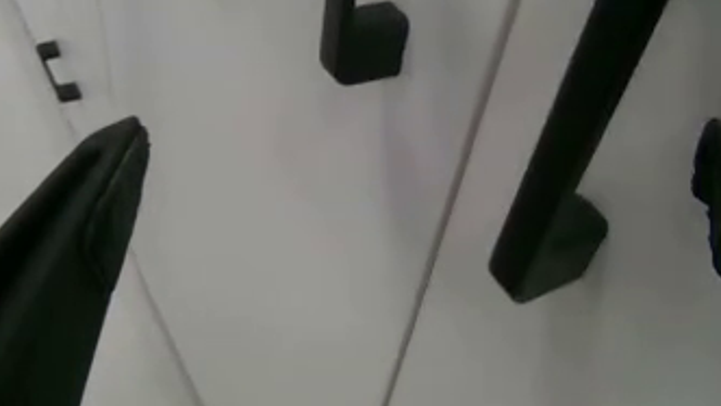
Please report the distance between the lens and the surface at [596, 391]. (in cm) 15.7 centimeters
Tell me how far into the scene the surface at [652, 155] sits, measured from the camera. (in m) 0.127 meters
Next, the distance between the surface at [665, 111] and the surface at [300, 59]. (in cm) 14.5 centimeters
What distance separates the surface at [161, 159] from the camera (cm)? 47.9 centimeters
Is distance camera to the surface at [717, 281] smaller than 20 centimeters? yep
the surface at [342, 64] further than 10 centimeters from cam yep
